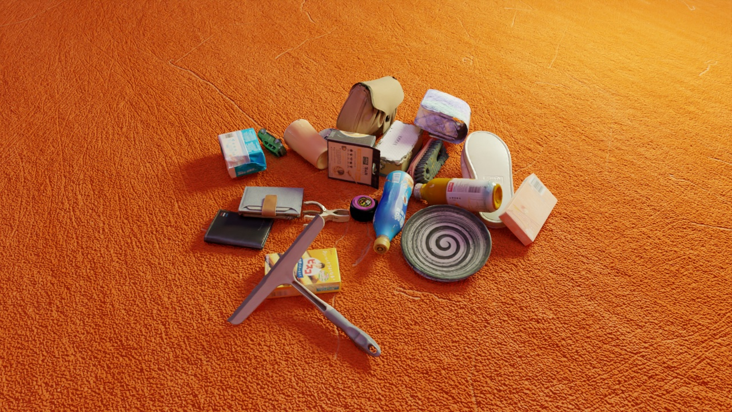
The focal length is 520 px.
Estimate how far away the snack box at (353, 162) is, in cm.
118.8
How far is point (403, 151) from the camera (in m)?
1.24
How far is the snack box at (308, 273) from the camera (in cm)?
99.0
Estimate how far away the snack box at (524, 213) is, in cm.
110.9
